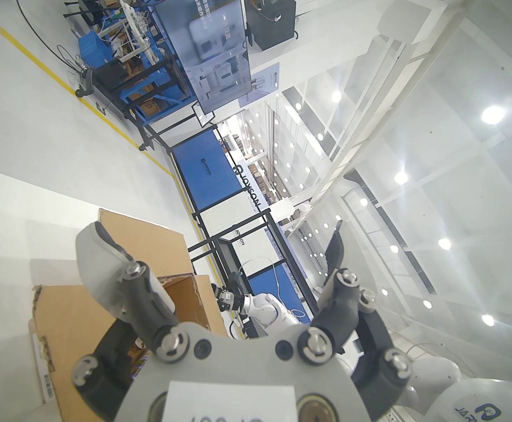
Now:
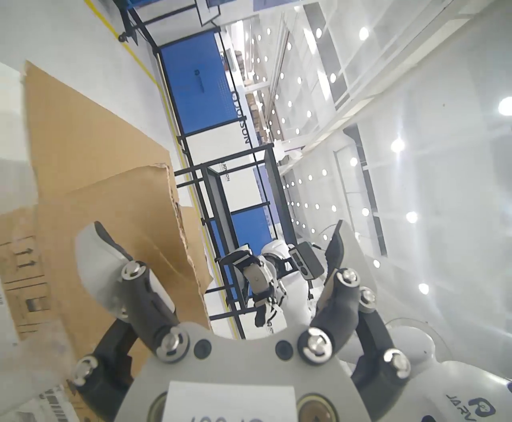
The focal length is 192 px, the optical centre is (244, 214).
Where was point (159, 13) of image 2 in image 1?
[169, 124]
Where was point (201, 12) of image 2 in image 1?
[199, 118]
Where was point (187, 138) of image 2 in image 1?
[201, 213]
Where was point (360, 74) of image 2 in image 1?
[343, 128]
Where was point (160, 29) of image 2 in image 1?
[170, 135]
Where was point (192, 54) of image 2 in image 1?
[198, 147]
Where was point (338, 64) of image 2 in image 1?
[322, 125]
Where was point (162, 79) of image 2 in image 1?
[176, 171]
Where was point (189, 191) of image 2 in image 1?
[208, 261]
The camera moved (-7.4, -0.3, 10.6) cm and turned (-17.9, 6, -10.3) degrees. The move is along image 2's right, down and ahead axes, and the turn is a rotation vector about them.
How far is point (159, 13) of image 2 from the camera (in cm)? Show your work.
In image 1: (169, 124)
Lens distortion: too large to triangulate
Depth by eye: about 239.3 cm
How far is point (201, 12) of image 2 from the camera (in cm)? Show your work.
In image 1: (199, 118)
Lens distortion: too large to triangulate
Depth by eye: about 215.2 cm
